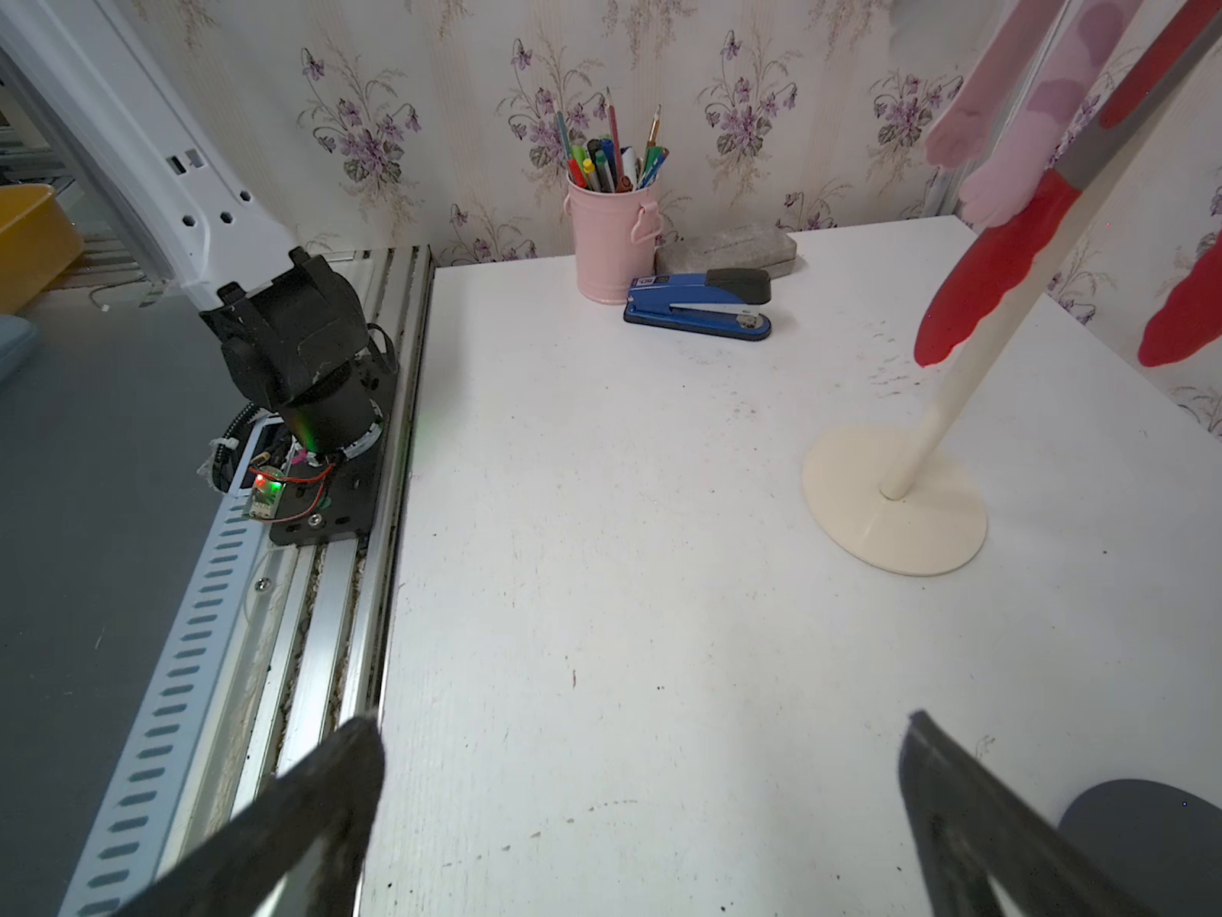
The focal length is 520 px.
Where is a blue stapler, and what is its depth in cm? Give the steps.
Position in the image: (709, 303)
Opposite edges: (628, 297), (760, 305)
Size in pixels = √((760 − 628)² + (305 − 297)²) = 132 px
Real size ≈ 14.0 cm
Distance from the camera = focal length × real size ÷ size in pixels = 520 × 14.0 ÷ 132 = 55.2 cm
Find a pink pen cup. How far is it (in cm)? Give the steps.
Position in the image: (618, 221)
Opposite edges: (608, 303), (613, 194)
Size in pixels = √((613 − 608)² + (303 − 194)²) = 109 px
Real size ≈ 10.6 cm
Distance from the camera = focal length × real size ÷ size in pixels = 520 × 10.6 ÷ 109 = 50.6 cm
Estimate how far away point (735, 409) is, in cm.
47.8
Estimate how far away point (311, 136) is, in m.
0.562
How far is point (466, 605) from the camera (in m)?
0.357
